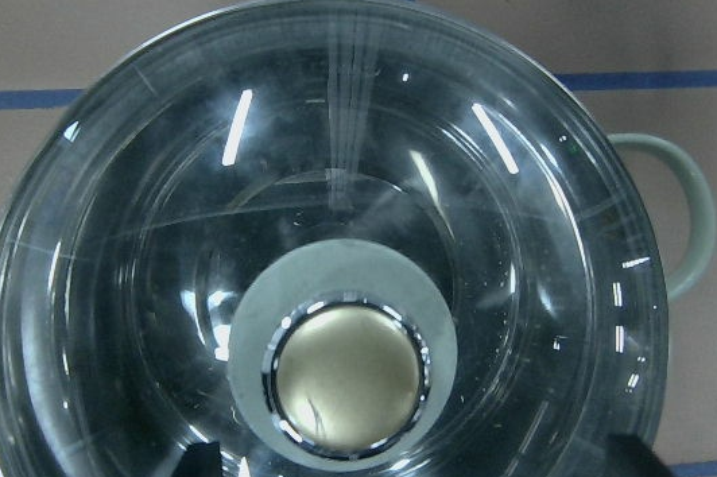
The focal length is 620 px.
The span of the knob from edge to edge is 4 cm.
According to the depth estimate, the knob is 16 cm from the camera.
